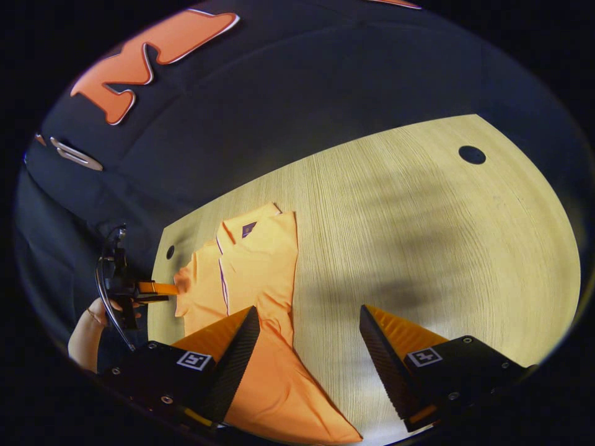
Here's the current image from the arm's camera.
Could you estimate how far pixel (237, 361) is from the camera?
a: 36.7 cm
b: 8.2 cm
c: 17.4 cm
b
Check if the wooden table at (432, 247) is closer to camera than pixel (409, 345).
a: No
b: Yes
a
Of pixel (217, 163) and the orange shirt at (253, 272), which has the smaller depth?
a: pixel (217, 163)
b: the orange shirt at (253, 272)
b
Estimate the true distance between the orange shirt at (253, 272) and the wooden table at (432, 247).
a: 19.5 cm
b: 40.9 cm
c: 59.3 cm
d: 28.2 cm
d
